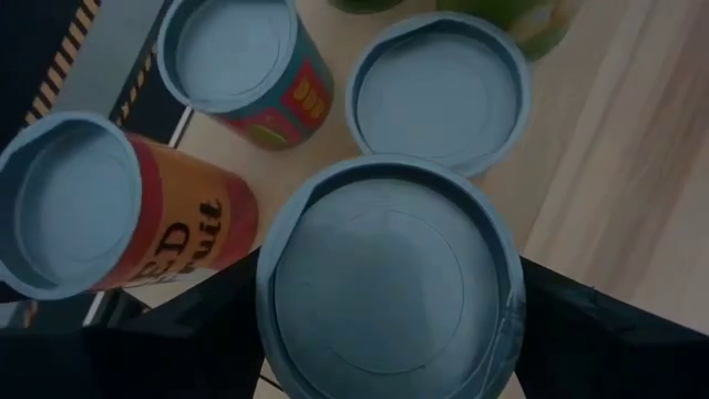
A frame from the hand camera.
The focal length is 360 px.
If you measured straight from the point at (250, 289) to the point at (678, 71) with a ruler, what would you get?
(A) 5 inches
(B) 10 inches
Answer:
(B) 10 inches
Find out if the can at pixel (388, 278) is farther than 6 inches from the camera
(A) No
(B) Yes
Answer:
(A) No
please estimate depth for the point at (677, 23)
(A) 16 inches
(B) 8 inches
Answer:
(B) 8 inches
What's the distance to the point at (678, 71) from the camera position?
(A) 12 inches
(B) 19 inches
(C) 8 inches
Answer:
(C) 8 inches
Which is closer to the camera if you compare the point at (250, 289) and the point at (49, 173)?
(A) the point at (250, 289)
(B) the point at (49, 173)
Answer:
(A) the point at (250, 289)
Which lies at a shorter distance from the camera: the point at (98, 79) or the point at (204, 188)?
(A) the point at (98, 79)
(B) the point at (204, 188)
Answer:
(B) the point at (204, 188)
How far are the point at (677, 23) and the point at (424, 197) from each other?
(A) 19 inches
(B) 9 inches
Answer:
(B) 9 inches
